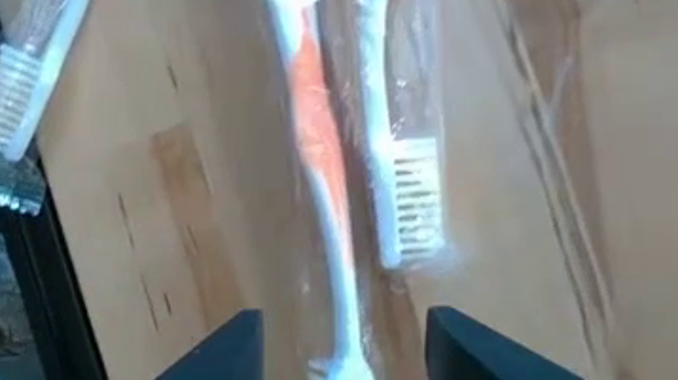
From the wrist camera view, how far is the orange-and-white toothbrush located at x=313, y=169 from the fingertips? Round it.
0.05 m.
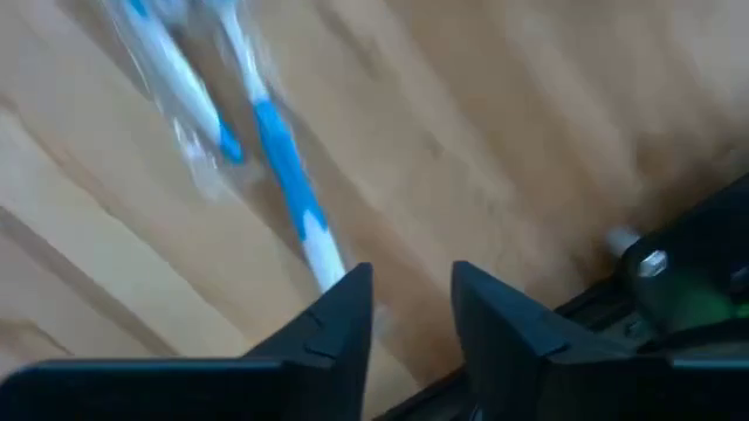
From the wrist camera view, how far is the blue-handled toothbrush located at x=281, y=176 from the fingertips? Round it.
0.08 m.
